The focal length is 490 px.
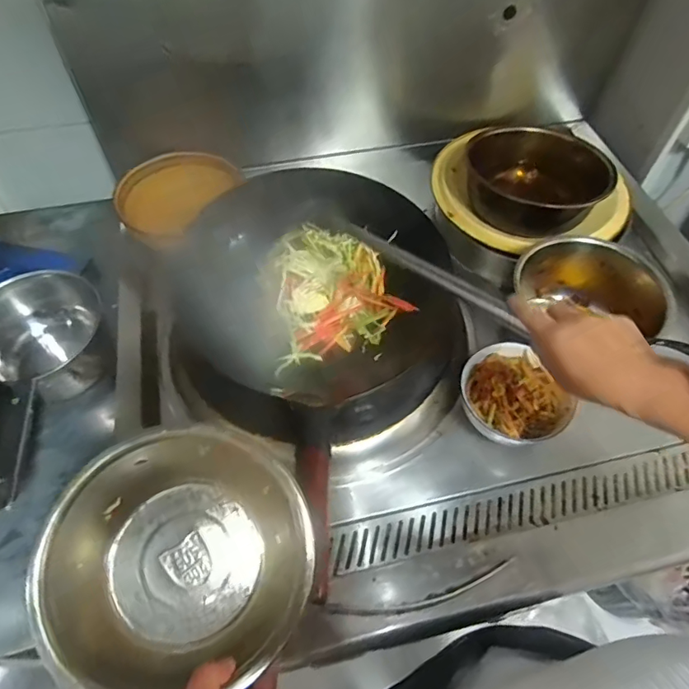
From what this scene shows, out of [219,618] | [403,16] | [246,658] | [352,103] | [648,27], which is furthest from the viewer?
[352,103]

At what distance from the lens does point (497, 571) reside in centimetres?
52.0

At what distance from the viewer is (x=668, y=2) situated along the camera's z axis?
0.758 meters

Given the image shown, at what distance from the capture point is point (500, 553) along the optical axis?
0.527 meters

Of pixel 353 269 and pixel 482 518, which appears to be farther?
pixel 353 269

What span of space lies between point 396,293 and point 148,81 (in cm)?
73.5

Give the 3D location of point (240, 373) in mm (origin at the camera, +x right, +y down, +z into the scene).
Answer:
(-136, 38, 645)

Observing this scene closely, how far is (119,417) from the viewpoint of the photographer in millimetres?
630

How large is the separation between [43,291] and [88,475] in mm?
340

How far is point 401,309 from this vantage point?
2.251 feet

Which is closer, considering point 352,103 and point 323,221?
point 323,221

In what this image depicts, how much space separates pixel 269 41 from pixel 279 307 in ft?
2.073

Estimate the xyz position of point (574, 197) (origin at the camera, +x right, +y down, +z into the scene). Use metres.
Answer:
(0.374, -0.239, 0.804)

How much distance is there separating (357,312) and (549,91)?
728 mm

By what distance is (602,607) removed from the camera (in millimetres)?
1158

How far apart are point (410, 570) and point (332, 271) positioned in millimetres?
409

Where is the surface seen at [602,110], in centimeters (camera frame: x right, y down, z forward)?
(49.2, -44.5, 94.2)

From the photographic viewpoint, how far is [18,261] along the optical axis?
721 millimetres

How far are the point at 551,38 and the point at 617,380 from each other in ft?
2.951

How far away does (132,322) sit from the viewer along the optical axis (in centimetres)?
68.9

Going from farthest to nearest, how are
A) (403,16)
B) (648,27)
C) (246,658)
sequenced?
(403,16) → (648,27) → (246,658)

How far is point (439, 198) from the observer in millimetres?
817

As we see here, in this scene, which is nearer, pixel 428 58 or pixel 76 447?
pixel 76 447
